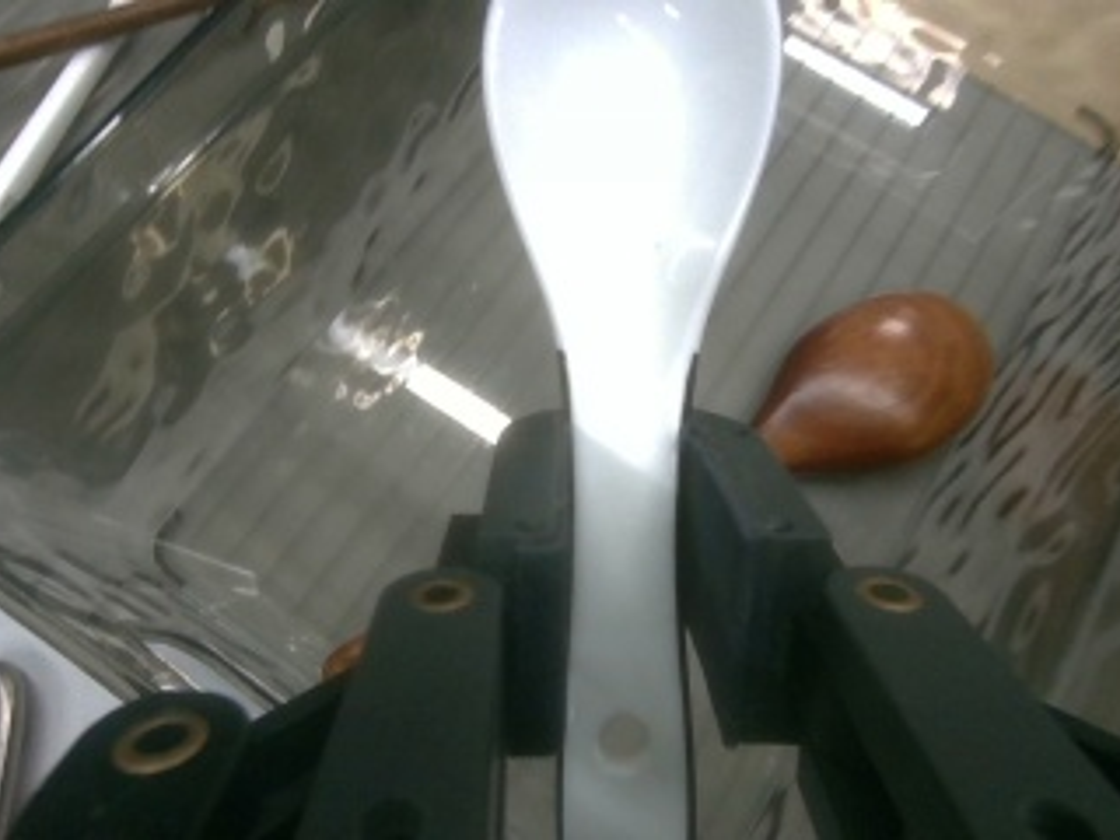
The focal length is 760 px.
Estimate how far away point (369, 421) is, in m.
0.189
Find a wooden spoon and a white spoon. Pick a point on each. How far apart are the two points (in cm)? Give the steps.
Wooden spoon: pixel (873, 379), depth ≈ 17.9 cm
White spoon: pixel (628, 159), depth ≈ 8.2 cm
Gap in the image plane ≈ 7.0 cm
Depth gap = 17.9 - 8.2 = 9.7 cm
Total distance = √(gap in the image plane² + depth gap²) = √(7.0² + 9.7²) = 12.0 cm
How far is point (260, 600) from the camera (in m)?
0.176
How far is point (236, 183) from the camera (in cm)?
15.6
